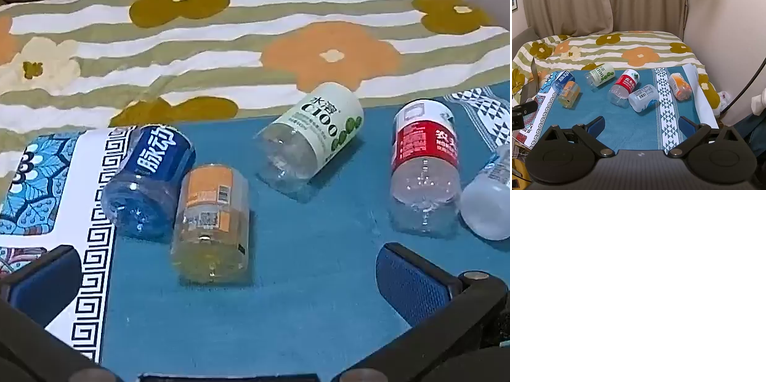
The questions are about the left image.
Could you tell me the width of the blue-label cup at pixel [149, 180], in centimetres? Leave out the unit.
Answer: 5.4
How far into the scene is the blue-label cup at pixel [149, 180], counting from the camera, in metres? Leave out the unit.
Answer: 0.369
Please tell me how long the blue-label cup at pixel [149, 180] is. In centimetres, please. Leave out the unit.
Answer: 10.3
